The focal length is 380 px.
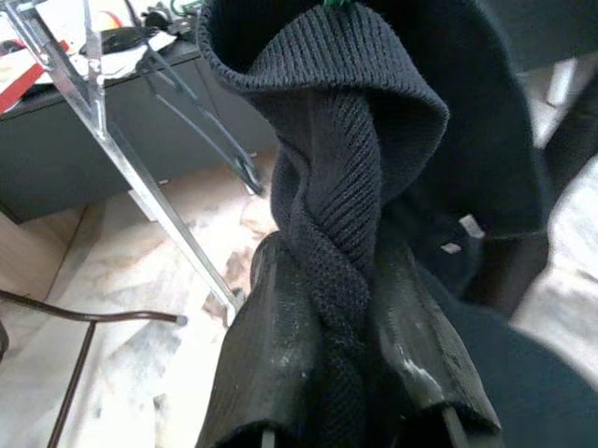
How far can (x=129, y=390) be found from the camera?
35.01 inches

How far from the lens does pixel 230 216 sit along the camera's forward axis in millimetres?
1242

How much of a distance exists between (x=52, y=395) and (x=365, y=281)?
115.4 cm

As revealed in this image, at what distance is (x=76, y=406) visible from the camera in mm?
896

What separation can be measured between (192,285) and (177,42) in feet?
2.098

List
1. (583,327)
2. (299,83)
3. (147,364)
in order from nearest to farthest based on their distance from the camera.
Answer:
(299,83) → (583,327) → (147,364)

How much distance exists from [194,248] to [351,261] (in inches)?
23.12

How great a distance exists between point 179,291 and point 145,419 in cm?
33.4

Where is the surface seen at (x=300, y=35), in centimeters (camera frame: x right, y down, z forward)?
(0.0, -3.1, 6.1)

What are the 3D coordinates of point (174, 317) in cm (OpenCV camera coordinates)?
(-32.7, 24.3, 95.8)

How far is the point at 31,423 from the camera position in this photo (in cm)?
89.2

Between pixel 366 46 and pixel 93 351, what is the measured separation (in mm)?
1152

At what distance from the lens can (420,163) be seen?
7.6 centimetres

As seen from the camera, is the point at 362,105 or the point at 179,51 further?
the point at 179,51

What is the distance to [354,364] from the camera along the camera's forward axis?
2.35 inches

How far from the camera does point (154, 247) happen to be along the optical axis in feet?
4.013

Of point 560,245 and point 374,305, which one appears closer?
point 374,305

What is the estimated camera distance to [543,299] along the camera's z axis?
796 millimetres

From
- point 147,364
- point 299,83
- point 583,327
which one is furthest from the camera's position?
point 147,364

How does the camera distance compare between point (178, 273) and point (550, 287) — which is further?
point (178, 273)

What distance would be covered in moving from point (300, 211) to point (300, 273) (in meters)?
0.011

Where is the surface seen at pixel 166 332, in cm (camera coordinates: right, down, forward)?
(-35.2, 28.6, 97.4)

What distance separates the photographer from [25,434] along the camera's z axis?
2.870 ft
